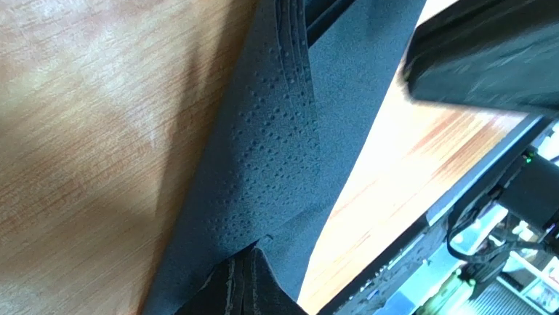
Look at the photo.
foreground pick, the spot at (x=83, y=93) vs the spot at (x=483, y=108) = The spot at (x=83, y=93).
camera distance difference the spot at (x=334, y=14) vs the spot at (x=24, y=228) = 2.8 cm.
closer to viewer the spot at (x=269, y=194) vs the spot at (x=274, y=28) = The spot at (x=274, y=28).
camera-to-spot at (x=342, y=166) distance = 15.5 cm.
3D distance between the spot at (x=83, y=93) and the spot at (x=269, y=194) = 6.3 cm.
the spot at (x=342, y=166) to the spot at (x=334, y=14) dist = 5.7 cm.
